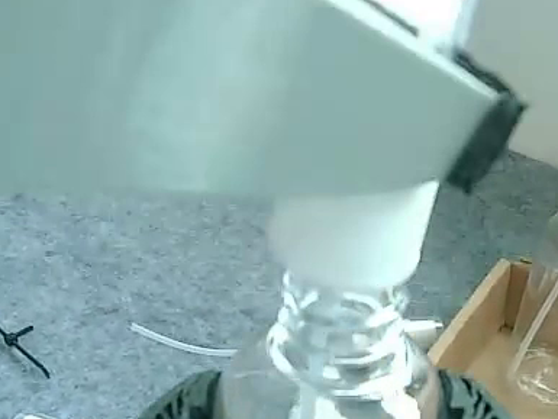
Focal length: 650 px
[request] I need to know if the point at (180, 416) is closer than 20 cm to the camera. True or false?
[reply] True
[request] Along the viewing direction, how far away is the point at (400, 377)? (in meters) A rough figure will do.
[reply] 0.10 m
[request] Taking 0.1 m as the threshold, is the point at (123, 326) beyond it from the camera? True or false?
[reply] True
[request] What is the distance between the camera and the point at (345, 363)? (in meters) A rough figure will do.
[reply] 0.10 m
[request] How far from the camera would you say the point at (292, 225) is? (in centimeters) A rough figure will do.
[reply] 9 cm
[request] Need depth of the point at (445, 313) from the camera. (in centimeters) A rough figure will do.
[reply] 34 cm
